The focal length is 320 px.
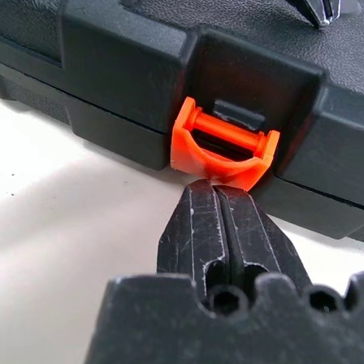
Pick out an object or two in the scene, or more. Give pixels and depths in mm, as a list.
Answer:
- orange latch (222, 147): 89 mm

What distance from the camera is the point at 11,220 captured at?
10.9 centimetres

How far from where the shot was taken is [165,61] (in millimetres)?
80

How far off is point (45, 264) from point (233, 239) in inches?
2.64

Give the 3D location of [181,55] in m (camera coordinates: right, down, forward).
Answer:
(0.000, -0.031, 0.078)

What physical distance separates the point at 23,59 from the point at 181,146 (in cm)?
5.8

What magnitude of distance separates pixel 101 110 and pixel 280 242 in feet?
0.224

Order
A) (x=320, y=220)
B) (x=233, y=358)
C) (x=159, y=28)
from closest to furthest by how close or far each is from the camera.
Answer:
1. (x=233, y=358)
2. (x=159, y=28)
3. (x=320, y=220)

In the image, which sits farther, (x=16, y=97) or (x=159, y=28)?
(x=16, y=97)

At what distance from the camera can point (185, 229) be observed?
6.9 cm

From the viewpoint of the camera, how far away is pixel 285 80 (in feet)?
0.271

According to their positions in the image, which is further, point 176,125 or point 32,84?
point 32,84

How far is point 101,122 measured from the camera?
0.355 ft

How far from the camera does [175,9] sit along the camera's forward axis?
85 millimetres

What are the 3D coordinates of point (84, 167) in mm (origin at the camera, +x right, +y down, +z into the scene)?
(-37, -6, 124)

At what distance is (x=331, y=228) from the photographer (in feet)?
0.361

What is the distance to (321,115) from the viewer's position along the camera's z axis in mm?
76

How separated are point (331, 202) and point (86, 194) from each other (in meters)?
0.083
